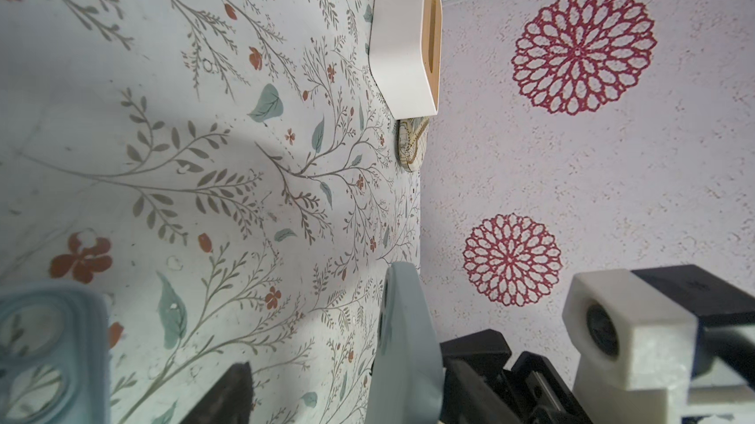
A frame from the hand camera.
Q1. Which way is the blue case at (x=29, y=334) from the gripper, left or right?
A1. left

